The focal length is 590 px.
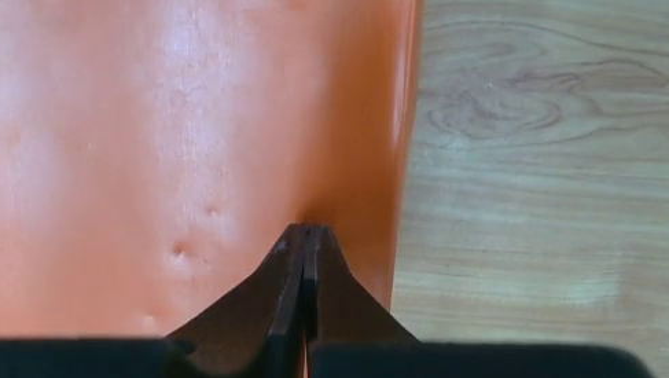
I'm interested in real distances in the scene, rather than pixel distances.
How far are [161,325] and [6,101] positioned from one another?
78 mm

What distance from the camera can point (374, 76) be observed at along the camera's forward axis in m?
0.162

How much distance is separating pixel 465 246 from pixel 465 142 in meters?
0.041

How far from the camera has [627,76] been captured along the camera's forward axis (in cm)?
20.1

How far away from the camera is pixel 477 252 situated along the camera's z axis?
22.5cm

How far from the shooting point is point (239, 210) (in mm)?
166

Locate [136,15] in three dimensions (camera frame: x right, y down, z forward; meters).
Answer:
(-0.053, -0.047, 0.157)

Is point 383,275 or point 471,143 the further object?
point 471,143

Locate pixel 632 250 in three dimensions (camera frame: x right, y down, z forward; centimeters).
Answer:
(11.2, 2.3, 22.3)

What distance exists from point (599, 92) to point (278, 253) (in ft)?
0.461

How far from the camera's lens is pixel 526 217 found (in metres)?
0.220

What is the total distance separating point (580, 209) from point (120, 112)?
163mm

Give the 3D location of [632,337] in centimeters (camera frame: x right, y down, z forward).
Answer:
(11.8, 5.9, 23.6)

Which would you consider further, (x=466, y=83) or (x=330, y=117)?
(x=466, y=83)

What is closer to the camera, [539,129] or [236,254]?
[236,254]

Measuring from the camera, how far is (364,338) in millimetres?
81

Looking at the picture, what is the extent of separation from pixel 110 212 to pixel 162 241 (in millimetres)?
17

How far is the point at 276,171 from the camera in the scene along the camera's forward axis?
163mm

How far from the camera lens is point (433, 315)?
0.235 m

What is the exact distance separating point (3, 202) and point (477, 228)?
158 millimetres

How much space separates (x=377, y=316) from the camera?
8.9 centimetres
